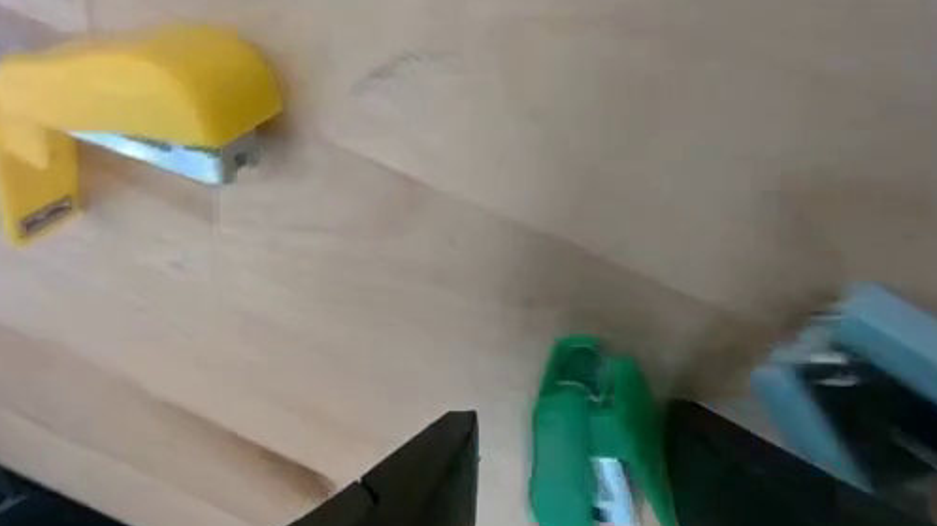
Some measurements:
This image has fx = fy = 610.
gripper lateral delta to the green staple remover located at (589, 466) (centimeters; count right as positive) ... 0.3
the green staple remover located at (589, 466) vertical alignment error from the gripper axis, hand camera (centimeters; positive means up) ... -0.3
